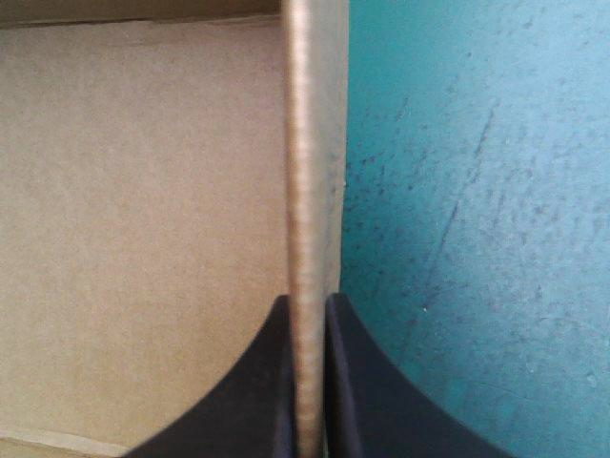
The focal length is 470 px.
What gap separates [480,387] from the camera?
211mm

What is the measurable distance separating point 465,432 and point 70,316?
7.12 inches

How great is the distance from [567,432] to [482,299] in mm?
62

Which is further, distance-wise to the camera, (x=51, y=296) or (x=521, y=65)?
(x=521, y=65)

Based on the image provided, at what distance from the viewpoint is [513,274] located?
22.2 centimetres

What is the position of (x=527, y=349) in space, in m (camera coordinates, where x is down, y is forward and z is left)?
(0.063, 0.210, -0.099)

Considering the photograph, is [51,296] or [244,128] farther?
[51,296]

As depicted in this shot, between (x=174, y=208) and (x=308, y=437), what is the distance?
0.368 feet

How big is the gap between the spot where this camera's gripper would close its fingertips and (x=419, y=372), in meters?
0.122

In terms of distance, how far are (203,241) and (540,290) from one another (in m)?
0.152

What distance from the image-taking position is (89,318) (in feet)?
0.650

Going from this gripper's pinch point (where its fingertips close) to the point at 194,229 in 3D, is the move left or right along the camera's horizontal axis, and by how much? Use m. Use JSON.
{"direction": "left", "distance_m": 0.044}

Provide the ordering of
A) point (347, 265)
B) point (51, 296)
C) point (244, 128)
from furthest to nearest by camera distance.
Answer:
point (347, 265), point (51, 296), point (244, 128)

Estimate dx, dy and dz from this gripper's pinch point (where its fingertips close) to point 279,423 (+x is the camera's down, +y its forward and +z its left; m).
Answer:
(-0.001, -0.055, 0.005)

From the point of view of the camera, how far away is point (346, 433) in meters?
0.067

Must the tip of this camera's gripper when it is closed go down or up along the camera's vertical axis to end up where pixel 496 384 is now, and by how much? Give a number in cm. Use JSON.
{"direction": "down", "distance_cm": 4.6}

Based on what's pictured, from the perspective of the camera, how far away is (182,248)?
0.186m

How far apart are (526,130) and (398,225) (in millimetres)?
80

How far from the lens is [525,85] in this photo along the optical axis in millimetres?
250

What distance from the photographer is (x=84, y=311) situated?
0.650ft

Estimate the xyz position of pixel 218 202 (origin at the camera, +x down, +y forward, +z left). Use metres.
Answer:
(-0.002, 0.181, 0.033)

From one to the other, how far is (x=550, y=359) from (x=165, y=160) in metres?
0.182

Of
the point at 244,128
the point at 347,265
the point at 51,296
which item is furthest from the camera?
the point at 347,265

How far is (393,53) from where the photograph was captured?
288 millimetres

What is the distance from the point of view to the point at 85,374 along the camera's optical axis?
202 mm

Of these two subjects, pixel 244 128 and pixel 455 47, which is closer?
pixel 244 128

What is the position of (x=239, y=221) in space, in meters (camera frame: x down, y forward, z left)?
(0.006, 0.181, 0.025)
